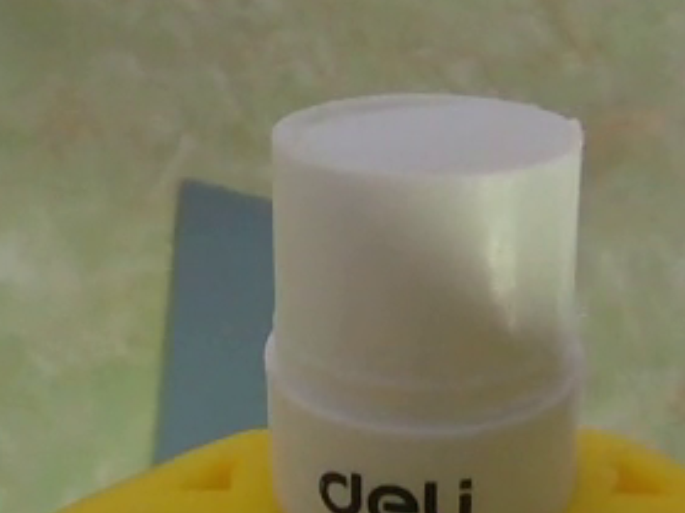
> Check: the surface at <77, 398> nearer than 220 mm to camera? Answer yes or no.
no
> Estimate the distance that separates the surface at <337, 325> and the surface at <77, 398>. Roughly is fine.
291 mm
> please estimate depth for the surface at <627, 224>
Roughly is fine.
576 mm
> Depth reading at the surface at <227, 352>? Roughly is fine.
381 mm
